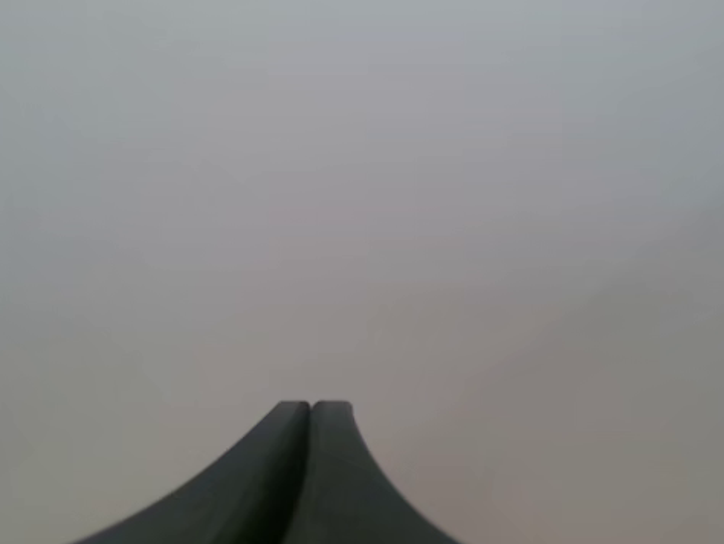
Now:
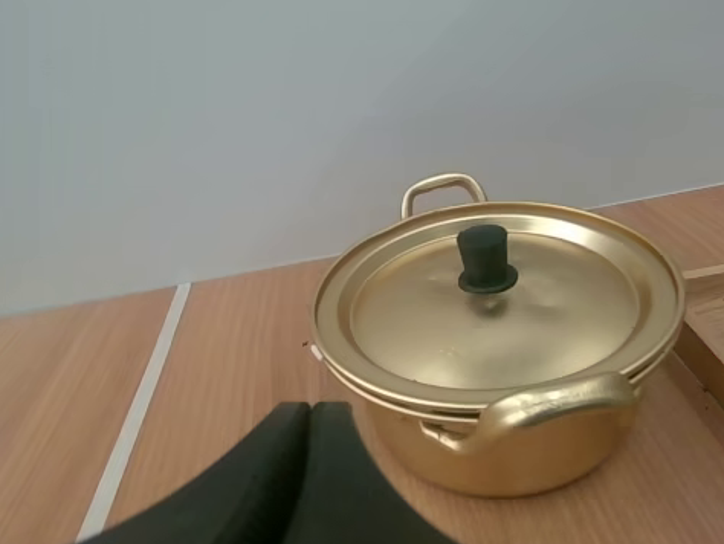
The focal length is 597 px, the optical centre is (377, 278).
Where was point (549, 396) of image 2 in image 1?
out of view
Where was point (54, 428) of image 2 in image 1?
out of view
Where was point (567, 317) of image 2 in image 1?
out of view
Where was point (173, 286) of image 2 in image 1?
out of view
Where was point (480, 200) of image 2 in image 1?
out of view
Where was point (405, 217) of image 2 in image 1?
out of view
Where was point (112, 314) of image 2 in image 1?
out of view
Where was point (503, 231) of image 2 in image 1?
out of view
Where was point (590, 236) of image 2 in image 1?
out of view
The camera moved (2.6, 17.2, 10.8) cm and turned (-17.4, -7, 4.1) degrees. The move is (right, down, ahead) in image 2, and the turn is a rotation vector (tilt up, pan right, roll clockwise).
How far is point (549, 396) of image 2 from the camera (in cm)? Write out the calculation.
Same point in image 1: out of view, so can't triangulate
Depth by eye ~ 18.7 cm
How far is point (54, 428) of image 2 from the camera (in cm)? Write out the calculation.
Same point in image 1: out of view, so can't triangulate
Depth by eye ~ 35.9 cm
